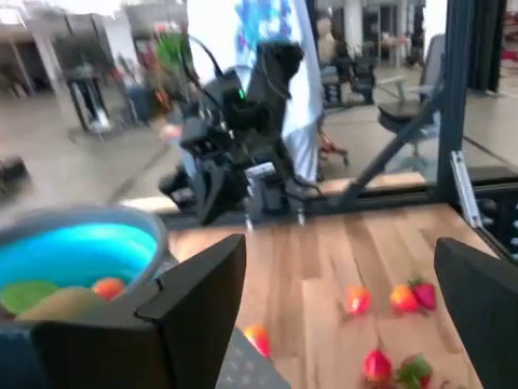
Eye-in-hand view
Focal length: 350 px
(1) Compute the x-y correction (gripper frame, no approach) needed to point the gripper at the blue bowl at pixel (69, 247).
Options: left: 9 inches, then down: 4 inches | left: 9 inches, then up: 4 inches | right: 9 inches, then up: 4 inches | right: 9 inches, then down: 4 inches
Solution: left: 9 inches, then down: 4 inches
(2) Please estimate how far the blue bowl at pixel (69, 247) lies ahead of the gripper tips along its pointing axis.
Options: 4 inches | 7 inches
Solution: 7 inches
